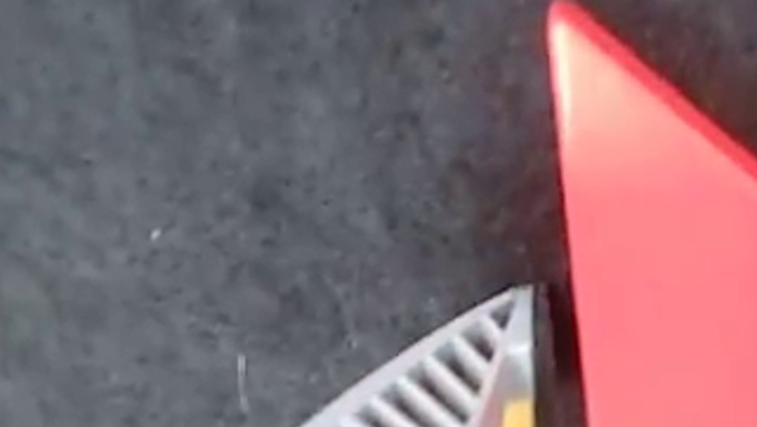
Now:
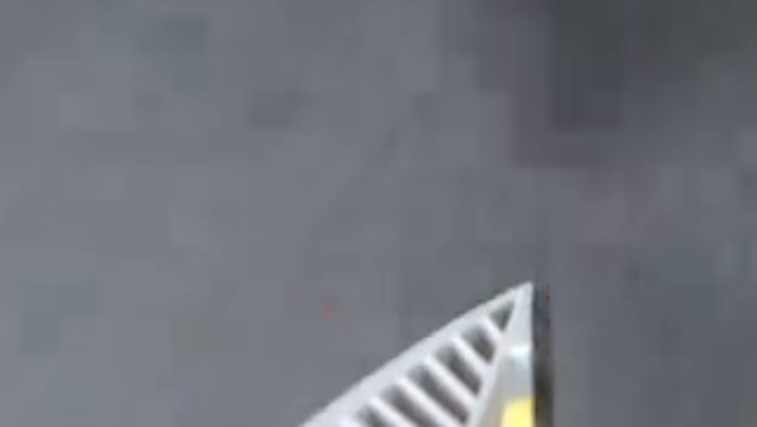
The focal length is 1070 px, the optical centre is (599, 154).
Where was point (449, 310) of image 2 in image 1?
out of view
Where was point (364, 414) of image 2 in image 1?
on the gripper
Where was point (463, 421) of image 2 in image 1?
on the gripper
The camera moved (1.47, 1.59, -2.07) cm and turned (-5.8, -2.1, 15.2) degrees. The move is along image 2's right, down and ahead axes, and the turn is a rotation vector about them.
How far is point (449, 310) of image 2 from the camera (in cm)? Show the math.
Same point in image 1: out of view, so can't triangulate
Depth: about 14.5 cm
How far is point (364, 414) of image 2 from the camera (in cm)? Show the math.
Same point in image 1: it moves with the camera, so can't triangulate
Depth: about 10.4 cm
